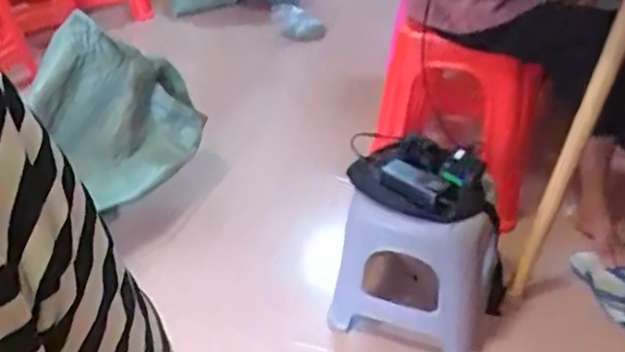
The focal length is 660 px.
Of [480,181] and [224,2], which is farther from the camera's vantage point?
[224,2]

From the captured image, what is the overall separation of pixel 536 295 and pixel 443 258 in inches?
17.68

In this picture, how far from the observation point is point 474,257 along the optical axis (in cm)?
124.1

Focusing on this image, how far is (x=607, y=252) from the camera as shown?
4.960 feet

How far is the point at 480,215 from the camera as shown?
1159 millimetres

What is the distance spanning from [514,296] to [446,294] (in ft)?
1.054

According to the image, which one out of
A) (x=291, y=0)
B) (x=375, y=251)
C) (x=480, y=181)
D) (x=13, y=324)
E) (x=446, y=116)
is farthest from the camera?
(x=291, y=0)

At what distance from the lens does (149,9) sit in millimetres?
2549

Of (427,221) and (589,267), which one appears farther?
(589,267)

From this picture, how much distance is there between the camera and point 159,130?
1643 millimetres

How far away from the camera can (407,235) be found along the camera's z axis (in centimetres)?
123.0

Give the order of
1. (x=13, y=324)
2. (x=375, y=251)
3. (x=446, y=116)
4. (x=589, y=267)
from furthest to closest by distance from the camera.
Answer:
(x=446, y=116), (x=589, y=267), (x=375, y=251), (x=13, y=324)

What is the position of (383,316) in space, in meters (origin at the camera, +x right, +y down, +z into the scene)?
(0.147, 0.290, 1.357)

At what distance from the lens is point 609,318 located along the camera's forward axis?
4.678 feet

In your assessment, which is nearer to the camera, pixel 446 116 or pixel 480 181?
pixel 480 181

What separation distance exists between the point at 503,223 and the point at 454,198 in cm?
54.0

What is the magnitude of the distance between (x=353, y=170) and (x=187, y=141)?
1.786ft

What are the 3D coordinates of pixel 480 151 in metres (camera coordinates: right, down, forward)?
(0.381, -0.056, 1.487)

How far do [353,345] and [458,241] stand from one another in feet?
1.390

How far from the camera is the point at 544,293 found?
151.8 centimetres

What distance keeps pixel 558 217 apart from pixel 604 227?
15.7cm

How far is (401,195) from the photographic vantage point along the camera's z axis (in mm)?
1216

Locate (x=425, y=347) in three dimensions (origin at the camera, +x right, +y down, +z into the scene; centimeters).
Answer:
(22.7, 34.6, 132.1)
